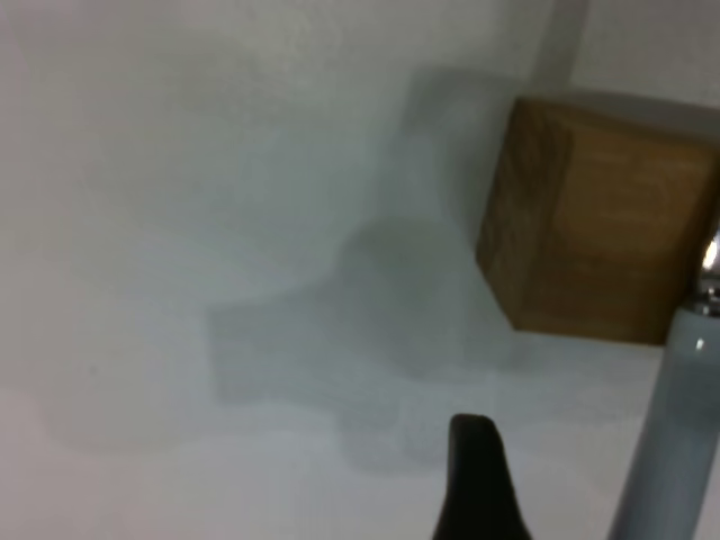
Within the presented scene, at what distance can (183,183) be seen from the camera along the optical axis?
0.423 feet

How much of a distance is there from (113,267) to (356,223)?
48 millimetres

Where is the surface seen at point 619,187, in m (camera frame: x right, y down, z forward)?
(0.039, -0.013, 0.103)

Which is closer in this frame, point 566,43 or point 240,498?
point 566,43

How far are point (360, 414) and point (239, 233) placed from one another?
0.162 feet

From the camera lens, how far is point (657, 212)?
10.5cm

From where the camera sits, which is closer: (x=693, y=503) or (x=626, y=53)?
(x=693, y=503)

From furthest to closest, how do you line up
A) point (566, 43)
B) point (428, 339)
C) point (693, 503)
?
point (428, 339) > point (566, 43) > point (693, 503)

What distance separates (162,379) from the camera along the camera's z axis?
0.146 meters

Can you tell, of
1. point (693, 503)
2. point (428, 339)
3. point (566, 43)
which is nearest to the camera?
point (693, 503)

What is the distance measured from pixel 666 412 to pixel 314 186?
0.071 m

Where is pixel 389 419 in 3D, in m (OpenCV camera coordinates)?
(0.008, 0.032, 0.153)

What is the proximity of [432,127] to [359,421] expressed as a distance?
66 mm

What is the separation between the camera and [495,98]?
0.126m

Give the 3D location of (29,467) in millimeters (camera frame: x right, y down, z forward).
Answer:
(-72, 42, 153)

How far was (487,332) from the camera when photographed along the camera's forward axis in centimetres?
14.5

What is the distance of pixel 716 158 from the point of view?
102 millimetres

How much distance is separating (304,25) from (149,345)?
71mm

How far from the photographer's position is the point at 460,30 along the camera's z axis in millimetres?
121

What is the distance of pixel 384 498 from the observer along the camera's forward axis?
161 millimetres

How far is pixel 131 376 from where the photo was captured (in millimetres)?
145

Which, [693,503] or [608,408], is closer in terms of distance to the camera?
[693,503]

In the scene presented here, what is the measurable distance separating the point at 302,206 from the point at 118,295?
0.135ft
